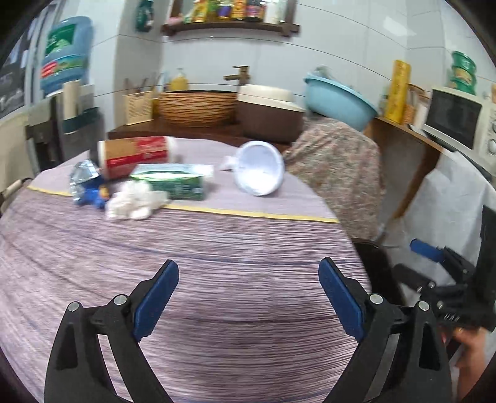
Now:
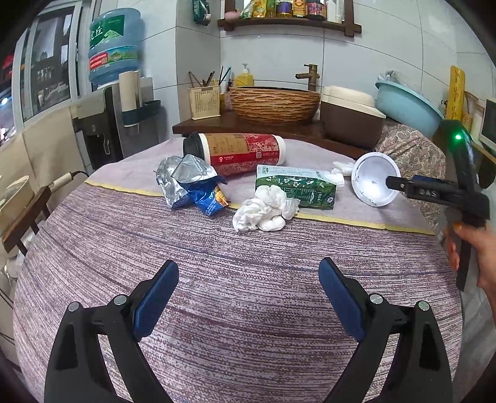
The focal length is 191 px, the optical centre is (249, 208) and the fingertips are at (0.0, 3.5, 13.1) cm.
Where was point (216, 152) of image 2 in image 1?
[110, 155]
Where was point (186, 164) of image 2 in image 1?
[82, 168]
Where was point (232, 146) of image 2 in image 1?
[123, 149]
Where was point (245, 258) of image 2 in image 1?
[112, 241]
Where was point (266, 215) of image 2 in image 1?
[132, 206]
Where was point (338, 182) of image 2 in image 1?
[205, 173]
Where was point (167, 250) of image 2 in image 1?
[67, 236]
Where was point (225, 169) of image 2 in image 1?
[120, 169]
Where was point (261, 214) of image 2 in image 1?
[126, 205]
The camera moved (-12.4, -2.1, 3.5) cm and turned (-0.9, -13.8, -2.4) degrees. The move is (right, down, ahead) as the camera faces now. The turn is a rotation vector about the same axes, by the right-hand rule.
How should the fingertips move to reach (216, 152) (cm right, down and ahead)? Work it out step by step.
Match in image 1: (110, 155)
Lens distortion: too large to triangulate
Depth ≈ 27.8 cm
Right of the camera ≈ -4.9 cm
Down from the camera ≈ -8.5 cm
From the fingertips = (right, down, depth) - fingertips = (-4.9, -8.5, 27.8) - (0.0, 3.5, 13.1) = (-4.9, -12.0, 14.7) cm
Would closing now pinch that exact spot? no
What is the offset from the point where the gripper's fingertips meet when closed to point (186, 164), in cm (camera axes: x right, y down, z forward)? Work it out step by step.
Match in image 1: (82, 168)
Lens distortion: too large to triangulate
Depth ≈ 23.3 cm
Right of the camera ≈ -8.2 cm
Down from the camera ≈ -5.6 cm
From the fingertips = (right, down, depth) - fingertips = (-8.2, -5.6, 23.3) - (0.0, 3.5, 13.1) = (-8.2, -9.1, 10.2) cm
Would closing now pinch that exact spot? no
